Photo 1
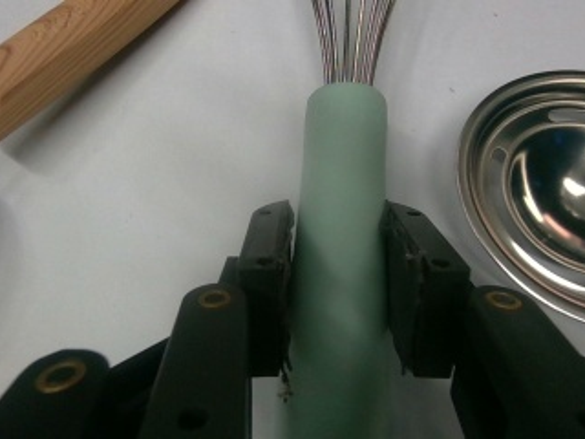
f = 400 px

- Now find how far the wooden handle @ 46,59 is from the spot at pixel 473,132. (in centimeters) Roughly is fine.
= 13
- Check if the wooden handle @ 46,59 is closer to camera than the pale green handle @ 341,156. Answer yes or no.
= no
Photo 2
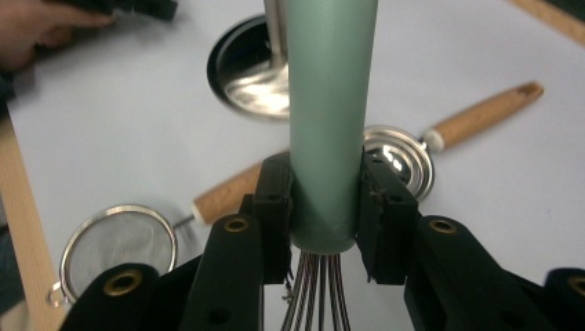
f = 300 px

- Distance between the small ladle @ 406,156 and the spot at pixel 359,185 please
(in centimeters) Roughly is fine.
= 15
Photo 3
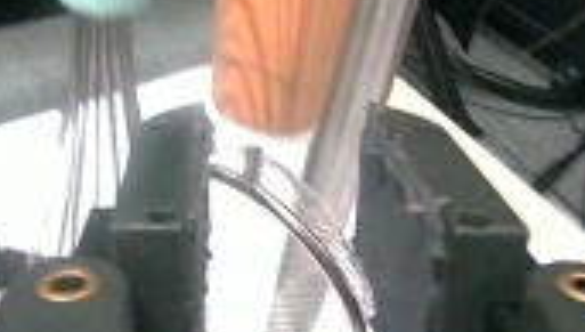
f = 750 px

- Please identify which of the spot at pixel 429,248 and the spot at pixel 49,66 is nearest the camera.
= spot at pixel 429,248
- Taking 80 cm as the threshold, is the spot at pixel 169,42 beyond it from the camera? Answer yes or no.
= yes
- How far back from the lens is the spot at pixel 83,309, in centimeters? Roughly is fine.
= 6
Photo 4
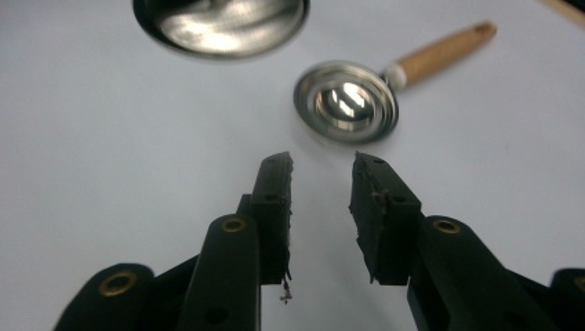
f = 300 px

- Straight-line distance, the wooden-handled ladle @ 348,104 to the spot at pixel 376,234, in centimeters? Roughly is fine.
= 14
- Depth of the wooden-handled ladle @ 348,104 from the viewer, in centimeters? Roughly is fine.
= 21
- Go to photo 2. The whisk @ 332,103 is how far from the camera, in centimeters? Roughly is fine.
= 8
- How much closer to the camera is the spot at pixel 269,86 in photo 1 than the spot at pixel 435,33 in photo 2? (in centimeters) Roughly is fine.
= 17
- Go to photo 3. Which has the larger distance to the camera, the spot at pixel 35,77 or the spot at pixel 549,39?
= spot at pixel 549,39
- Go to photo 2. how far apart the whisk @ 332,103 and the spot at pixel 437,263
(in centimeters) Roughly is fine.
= 5
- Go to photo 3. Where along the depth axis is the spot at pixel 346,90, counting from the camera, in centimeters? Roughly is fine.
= 18
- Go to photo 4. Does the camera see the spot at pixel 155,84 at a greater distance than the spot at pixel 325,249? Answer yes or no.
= yes
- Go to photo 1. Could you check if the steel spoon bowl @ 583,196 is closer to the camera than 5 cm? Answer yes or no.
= no
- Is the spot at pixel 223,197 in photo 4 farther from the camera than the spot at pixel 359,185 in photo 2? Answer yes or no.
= yes
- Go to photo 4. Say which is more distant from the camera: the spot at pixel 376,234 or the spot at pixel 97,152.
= spot at pixel 97,152
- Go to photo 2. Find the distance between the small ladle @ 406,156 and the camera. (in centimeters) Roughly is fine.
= 23
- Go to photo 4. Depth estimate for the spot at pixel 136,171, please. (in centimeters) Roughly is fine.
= 19
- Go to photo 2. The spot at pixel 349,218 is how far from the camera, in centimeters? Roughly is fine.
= 9
